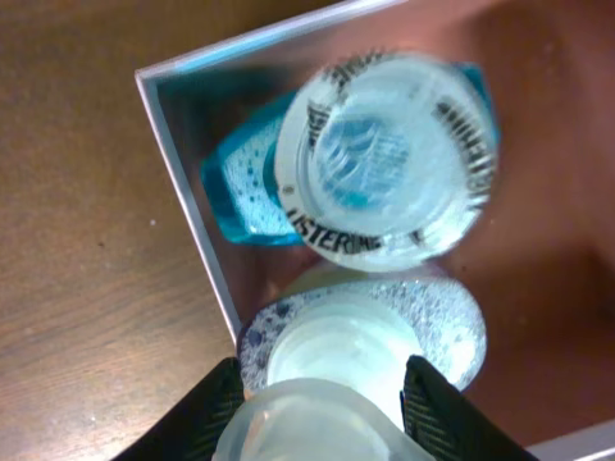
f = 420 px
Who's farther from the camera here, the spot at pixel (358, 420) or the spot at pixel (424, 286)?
The spot at pixel (424, 286).
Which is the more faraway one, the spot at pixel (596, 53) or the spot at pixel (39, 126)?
The spot at pixel (39, 126).
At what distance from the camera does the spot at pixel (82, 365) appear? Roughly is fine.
Approx. 26 cm.
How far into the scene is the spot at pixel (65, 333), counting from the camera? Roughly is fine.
Approx. 25 cm.
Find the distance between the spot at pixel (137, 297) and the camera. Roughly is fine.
Approx. 25 cm.
